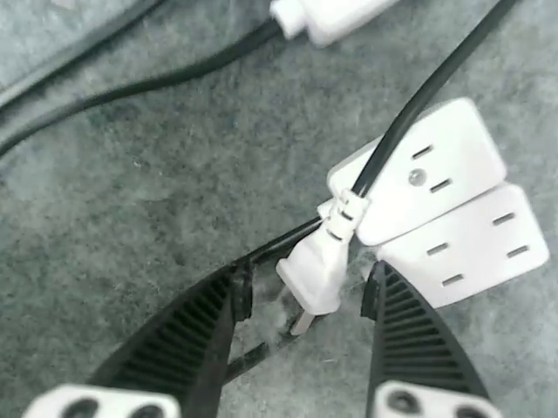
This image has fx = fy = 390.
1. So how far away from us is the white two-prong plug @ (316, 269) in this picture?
12.2 centimetres
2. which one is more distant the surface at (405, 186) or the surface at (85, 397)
The surface at (405, 186)
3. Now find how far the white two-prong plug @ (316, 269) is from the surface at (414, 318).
3.3 centimetres
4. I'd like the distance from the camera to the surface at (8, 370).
13.3 centimetres
